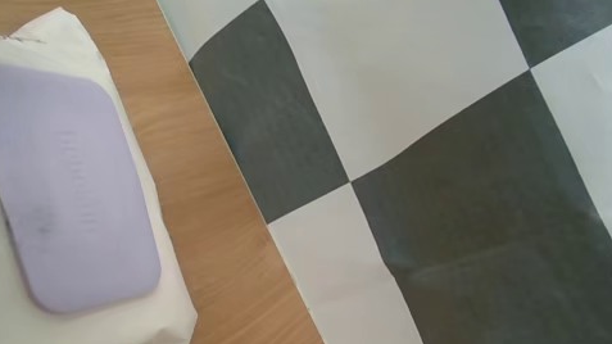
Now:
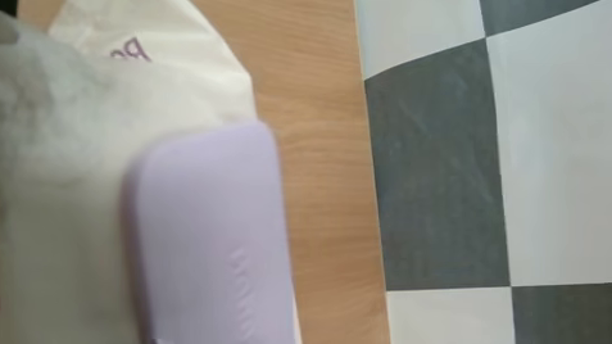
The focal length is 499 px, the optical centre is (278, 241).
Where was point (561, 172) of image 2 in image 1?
[349, 81]
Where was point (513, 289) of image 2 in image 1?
[352, 183]
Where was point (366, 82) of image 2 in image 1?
[190, 63]
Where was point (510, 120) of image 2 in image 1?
[303, 54]
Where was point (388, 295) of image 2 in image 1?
[269, 227]
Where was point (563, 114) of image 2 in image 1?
[335, 37]
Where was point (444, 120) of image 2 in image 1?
[258, 71]
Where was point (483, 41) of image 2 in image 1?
[261, 1]
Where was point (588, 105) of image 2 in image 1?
[347, 25]
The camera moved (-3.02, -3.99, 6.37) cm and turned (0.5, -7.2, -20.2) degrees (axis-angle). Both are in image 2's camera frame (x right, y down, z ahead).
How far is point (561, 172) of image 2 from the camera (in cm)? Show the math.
In image 1: (349, 81)
Lens distortion: small
With the camera's turn undone = (349, 81) rotated by (-0.5, 7.2, 20.2) degrees = (465, 127)
Disparity in x = 465 − 561 = -96 px
Pixels from centre = 465 − 278 = 187 px
Depth = (focal length × move right − pixels from centre × move ahead) ÷ disparity = (499 × (-3.02) − 187 × 6.37) ÷ (-96) = (-1506.98 − 1191.19) ÷ (-96) = -2698.17 ÷ (-96) = 28.1 cm
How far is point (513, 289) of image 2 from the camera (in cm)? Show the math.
In image 1: (352, 183)
Lens distortion: small
With the camera's turn undone = (352, 183) rotated by (-0.5, 7.2, 20.2) degrees = (432, 227)
Disparity in x = 432 − 513 = -81 px
Pixels from centre = 432 − 278 = 154 px
Depth = (focal length × move right − pixels from centre × move ahead) ÷ disparity = (499 × (-3.02) − 154 × 6.37) ÷ (-81) = (-1506.98 − 980.98) ÷ (-81) = -2487.96 ÷ (-81) = 30.7 cm
